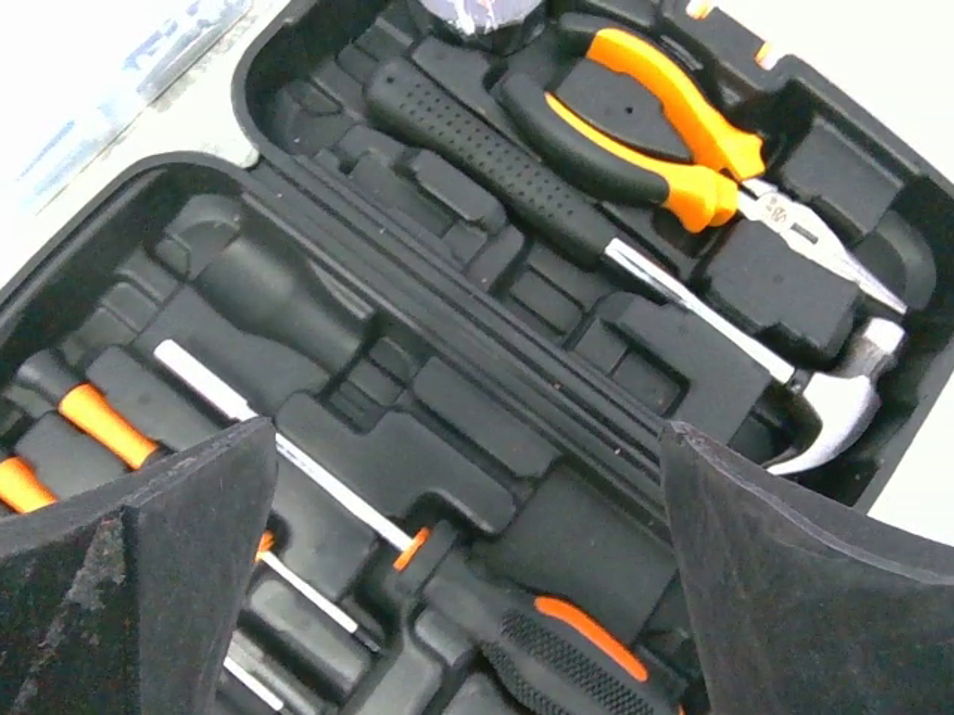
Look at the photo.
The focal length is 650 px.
Depth-wise, along the approach, the black tool case located at x=890, y=195 lies in front of the fingers by 4.3 inches.
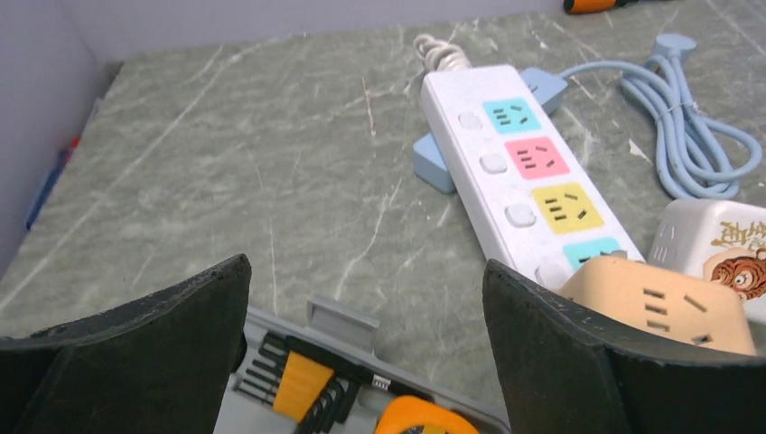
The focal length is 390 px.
Depth-wise, along the approach, the socket lies in front of the fingers by 4.0 inches.
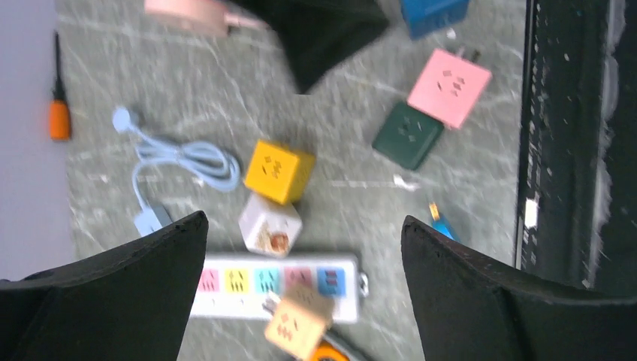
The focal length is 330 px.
Depth-wise, along the approach, the white cube located at x=268, y=223 lies in front of the fingers by 4.7 inches.
